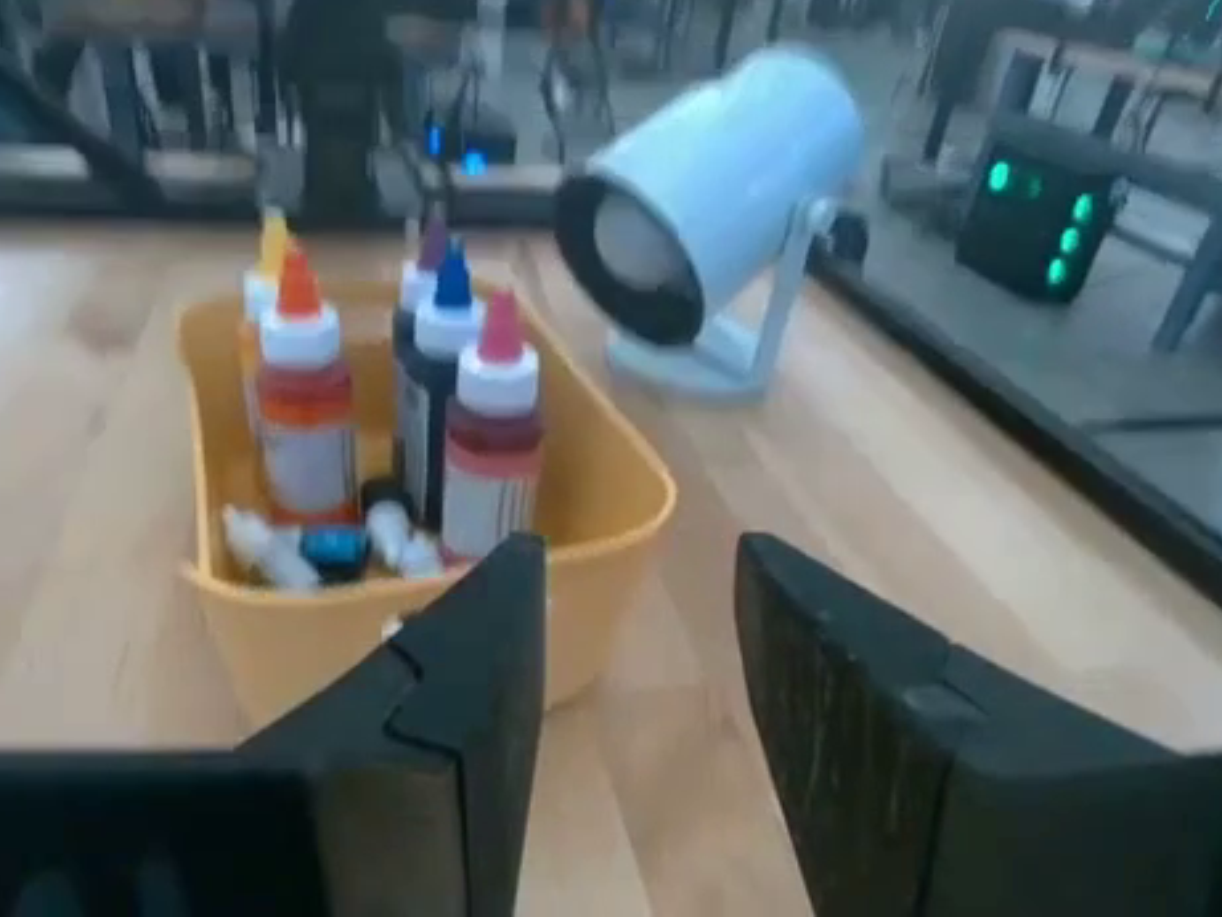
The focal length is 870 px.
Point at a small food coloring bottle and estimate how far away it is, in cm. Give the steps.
Position in the image: (303, 385)
Edges: (297, 250), (311, 522)
Apparent span = √((311 − 297)² + (522 − 250)²) = 272 px
Actual span ≈ 10.4 cm
Depth = focal length × actual span / apparent span = 870 × 10.4 / 272 = 33.3 cm
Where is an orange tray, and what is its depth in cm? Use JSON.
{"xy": [292, 637], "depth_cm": 22.4}
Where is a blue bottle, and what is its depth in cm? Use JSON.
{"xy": [451, 311], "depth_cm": 32.4}
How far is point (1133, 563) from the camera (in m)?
0.40
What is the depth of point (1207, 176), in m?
3.04
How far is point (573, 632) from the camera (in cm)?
26.3
